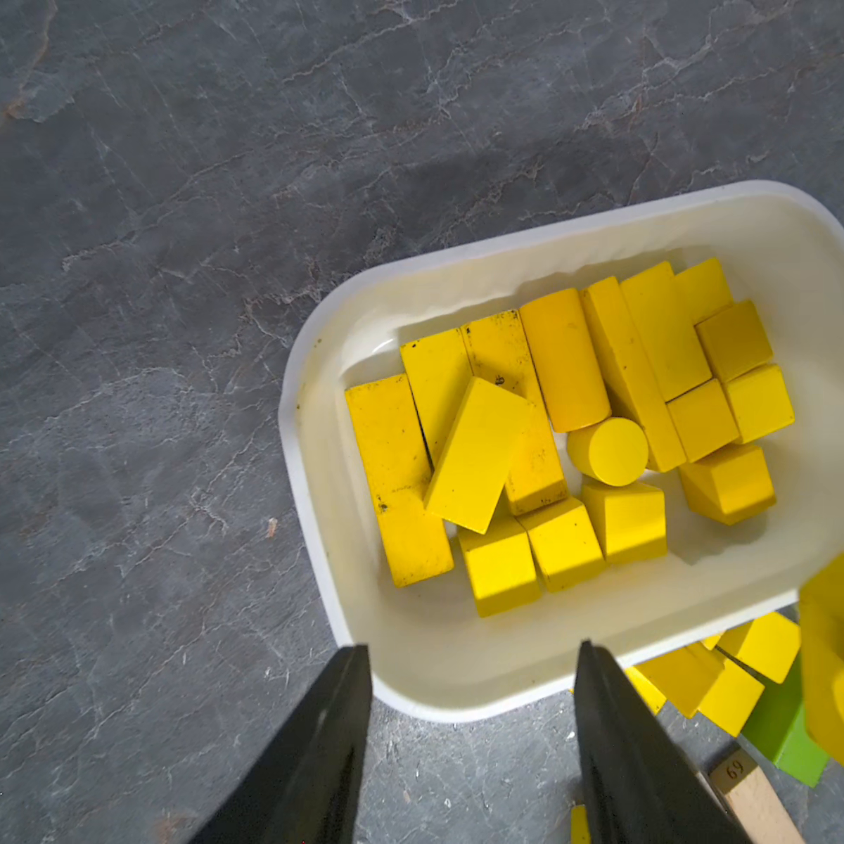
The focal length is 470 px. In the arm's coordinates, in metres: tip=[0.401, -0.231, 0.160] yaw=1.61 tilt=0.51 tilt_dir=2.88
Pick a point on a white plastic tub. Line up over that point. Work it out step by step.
White plastic tub: at (460, 666)
Spot straight below the gripper: (424, 530)
Error right in the picture ≈ 0.013 m
Error up in the picture ≈ -0.047 m
Picture right, in the arm's axes = (cos(yaw), sin(yaw)) = (cos(1.61), sin(1.61)) = (-0.039, 0.999)
Picture up, in the arm's axes = (-sin(yaw), cos(yaw)) = (-0.999, -0.039)
Move = error right * picture right + error up * picture up = 0.013 * (-0.039, 0.999) + (-0.047) * (-0.999, -0.039) = (0.046, 0.015) m
Target = tip + move = (0.401, -0.231) + (0.046, 0.015) = (0.447, -0.216) m
Distance to move = sqrt(0.046^2 + 0.015^2) = 0.048 m
Already lined up (within 0.02 m)? 0.048 >= 0.02, so no
